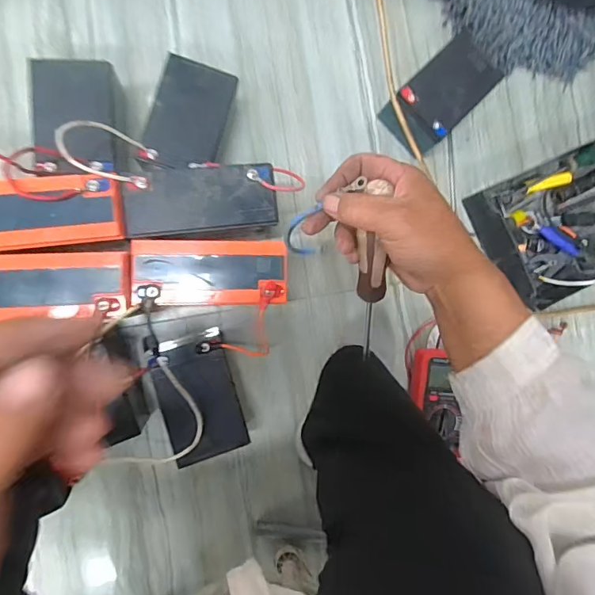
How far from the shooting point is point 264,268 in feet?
1.875

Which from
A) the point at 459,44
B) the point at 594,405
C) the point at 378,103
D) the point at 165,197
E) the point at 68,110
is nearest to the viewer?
the point at 594,405

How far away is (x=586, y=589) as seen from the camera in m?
0.252

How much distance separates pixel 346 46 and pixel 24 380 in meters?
0.769

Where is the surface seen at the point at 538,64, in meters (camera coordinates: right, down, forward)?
(0.434, -0.423, 0.798)

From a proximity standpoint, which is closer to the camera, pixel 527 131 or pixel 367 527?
pixel 367 527

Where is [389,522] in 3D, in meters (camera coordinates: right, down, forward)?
(0.110, 0.268, 0.562)

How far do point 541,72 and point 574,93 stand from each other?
0.263 feet

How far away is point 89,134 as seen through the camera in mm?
617

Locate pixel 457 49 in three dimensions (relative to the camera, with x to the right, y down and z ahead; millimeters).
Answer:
(246, -384, 681)

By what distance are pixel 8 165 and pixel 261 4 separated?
0.479 m

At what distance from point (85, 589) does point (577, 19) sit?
1226 millimetres

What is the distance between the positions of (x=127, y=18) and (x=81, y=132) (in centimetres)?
23.7

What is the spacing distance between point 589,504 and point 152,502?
0.612m

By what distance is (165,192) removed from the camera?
542 millimetres

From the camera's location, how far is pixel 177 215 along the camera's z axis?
21.46 inches

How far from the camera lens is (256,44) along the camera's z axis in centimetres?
72.9

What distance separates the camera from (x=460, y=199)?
0.788m

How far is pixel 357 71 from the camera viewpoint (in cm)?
76.0

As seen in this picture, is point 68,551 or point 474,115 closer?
point 68,551

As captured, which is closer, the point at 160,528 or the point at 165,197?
the point at 165,197

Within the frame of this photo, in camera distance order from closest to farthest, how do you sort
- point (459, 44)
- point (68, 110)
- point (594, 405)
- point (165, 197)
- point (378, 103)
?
1. point (594, 405)
2. point (165, 197)
3. point (68, 110)
4. point (459, 44)
5. point (378, 103)

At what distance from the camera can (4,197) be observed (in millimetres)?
515
